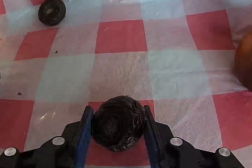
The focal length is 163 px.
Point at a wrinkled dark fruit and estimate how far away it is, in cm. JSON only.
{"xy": [118, 123], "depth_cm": 10.0}
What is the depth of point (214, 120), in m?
0.12
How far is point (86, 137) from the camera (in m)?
0.09
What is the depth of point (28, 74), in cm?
17.1
